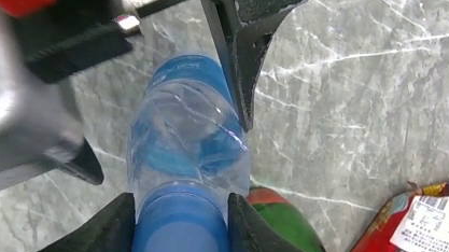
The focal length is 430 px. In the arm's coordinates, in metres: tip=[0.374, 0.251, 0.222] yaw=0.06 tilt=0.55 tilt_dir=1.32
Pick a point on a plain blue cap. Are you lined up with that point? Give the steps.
Plain blue cap: at (179, 245)
Spot straight below the gripper: (180, 204)
Error right in the image ≈ -0.003 m
Error up in the image ≈ -0.004 m
Image right, in the arm's axes = (cos(yaw), sin(yaw)) = (cos(0.06), sin(0.06)) = (0.998, 0.060)
Image up, in the arm's axes = (-sin(yaw), cos(yaw)) = (-0.060, 0.998)
Move = error right × image right + error up × image up = -0.003 × (0.998, 0.060) + (-0.004) × (-0.060, 0.998) = (-0.003, -0.004) m
Target = tip + move = (0.374, 0.251) + (-0.003, -0.004) = (0.371, 0.247) m
Length of the move = √((-0.003)² + (-0.004)²) = 0.005 m
Lined up (within 0.02 m)? 0.005 < 0.02, so yes
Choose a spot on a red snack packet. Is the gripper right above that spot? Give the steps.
Red snack packet: at (435, 231)
Spot straight below the gripper: (180, 204)
Error right in the image ≈ 0.242 m
Error up in the image ≈ -0.123 m
Image right, in the arm's axes = (cos(yaw), sin(yaw)) = (cos(0.06), sin(0.06)) = (0.998, 0.060)
Image up, in the arm's axes = (-sin(yaw), cos(yaw)) = (-0.060, 0.998)
Move = error right × image right + error up × image up = 0.242 × (0.998, 0.060) + (-0.123) × (-0.060, 0.998) = (0.249, -0.108) m
Target = tip + move = (0.374, 0.251) + (0.249, -0.108) = (0.623, 0.143) m
Length of the move = √(0.249² + (-0.108)²) = 0.271 m
Lined up (within 0.02 m)? 0.271 ≥ 0.02, so no
